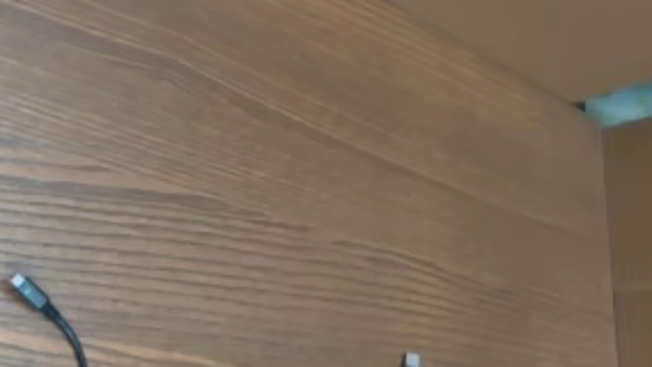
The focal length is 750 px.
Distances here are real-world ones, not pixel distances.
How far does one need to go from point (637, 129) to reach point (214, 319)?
676 mm

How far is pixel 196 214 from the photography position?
555mm

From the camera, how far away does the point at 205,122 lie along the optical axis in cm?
57.9

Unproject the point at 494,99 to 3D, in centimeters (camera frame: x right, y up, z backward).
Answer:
(18.1, 9.1, -87.4)

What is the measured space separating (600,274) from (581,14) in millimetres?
325

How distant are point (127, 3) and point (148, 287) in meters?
0.215

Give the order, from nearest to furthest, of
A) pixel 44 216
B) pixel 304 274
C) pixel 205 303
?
pixel 44 216, pixel 205 303, pixel 304 274

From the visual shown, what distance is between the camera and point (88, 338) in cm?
47.1

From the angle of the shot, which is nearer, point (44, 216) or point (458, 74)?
point (44, 216)

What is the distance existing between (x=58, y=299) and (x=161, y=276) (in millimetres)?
82

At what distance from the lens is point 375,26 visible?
0.754 meters

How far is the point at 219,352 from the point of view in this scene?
542 millimetres

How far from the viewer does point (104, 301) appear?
0.485 meters

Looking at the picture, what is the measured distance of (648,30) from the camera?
82.9cm

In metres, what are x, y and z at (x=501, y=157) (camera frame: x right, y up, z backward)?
(0.186, 0.028, -0.861)

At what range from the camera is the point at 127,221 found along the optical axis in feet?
1.677

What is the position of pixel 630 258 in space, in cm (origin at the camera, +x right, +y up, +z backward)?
(35.9, -9.2, -97.0)

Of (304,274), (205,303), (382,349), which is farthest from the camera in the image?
(382,349)

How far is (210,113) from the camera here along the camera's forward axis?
58.5cm

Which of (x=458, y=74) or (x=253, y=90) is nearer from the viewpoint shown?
(x=253, y=90)

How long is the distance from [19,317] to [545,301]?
0.598 meters

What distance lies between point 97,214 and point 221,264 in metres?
0.109

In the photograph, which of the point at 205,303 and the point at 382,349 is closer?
the point at 205,303
